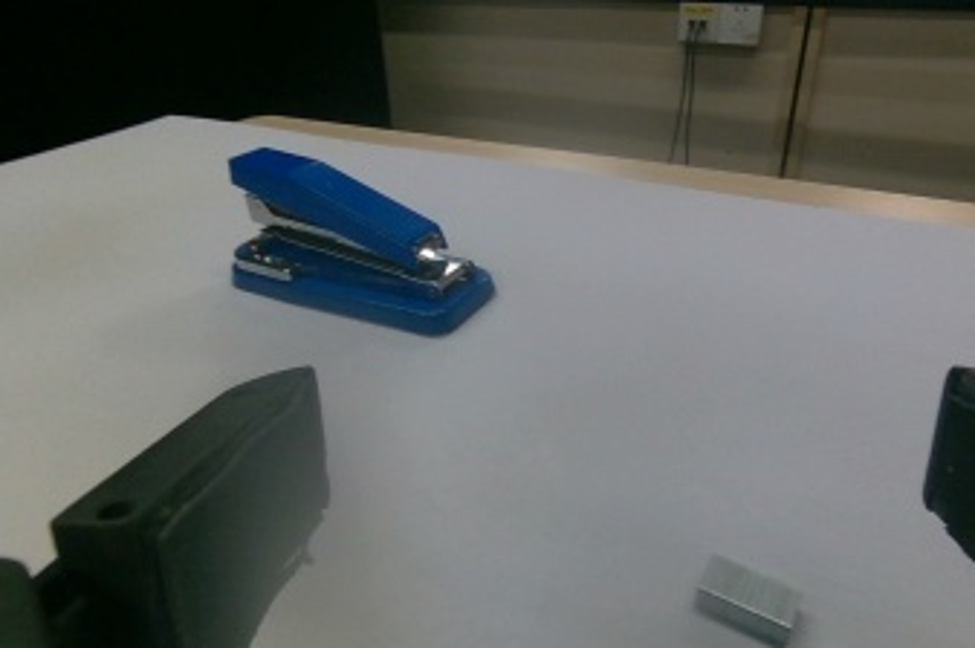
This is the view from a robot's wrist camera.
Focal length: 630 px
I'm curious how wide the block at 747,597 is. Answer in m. 0.015 m
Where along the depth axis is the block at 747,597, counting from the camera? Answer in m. 0.160 m
